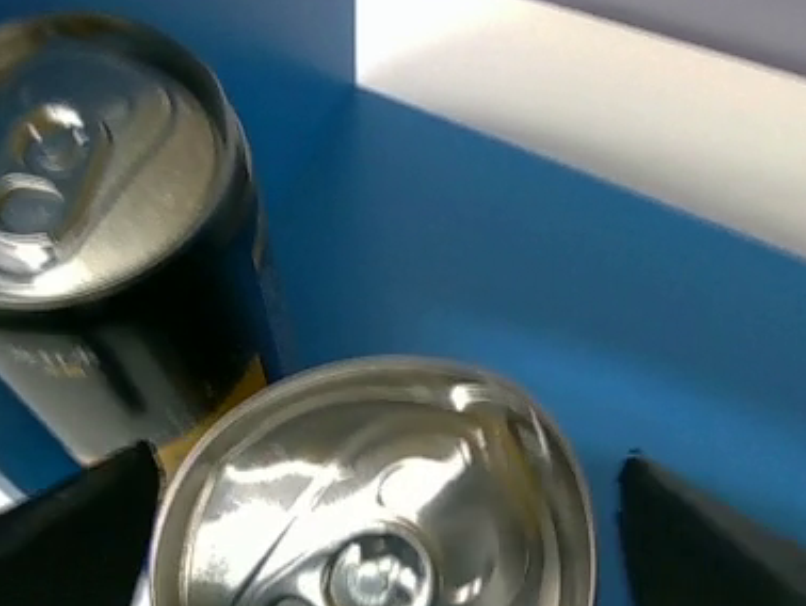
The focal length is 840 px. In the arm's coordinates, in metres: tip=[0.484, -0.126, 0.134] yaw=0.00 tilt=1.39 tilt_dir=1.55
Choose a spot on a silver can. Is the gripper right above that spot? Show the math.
Silver can: pixel (376, 555)
Going straight down, the gripper lands at: (385, 473)
Gap right in the image ≈ -0.002 m
Gap up in the image ≈ -0.018 m
Image right, in the arm's axes = (cos(yaw), sin(yaw)) = (cos(0.00), sin(0.00)) = (1.000, 0.000)
Image up, in the arm's axes = (-sin(yaw), cos(yaw)) = (0.000, 1.000)
Move = gap right · image right + gap up · image up = -0.002 · (1.000, 0.000) + (-0.018) · (0.000, 1.000) = (-0.002, -0.018) m
Target = tip + move = (0.484, -0.126) + (-0.002, -0.018) = (0.482, -0.144) m
Length of the move = √((-0.002)² + (-0.018)²) = 0.018 m
Lined up (within 0.02 m)? 0.018 < 0.02, so yes
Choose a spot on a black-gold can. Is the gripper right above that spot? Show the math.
Black-gold can: pixel (60, 186)
Going straight down, the gripper lands at: (385, 473)
Gap right in the image ≈ -0.051 m
Gap up in the image ≈ 0.024 m
Image right, in the arm's axes = (cos(yaw), sin(yaw)) = (cos(0.00), sin(0.00)) = (1.000, 0.000)
Image up, in the arm's axes = (-sin(yaw), cos(yaw)) = (0.000, 1.000)
Move = gap right · image right + gap up · image up = -0.051 · (1.000, 0.000) + 0.024 · (0.000, 1.000) = (-0.051, 0.024) m
Target = tip + move = (0.484, -0.126) + (-0.051, 0.024) = (0.433, -0.102) m
Length of the move = √((-0.051)² + 0.024²) = 0.056 m
Lined up (within 0.02 m)? 0.056 ≥ 0.02, so no
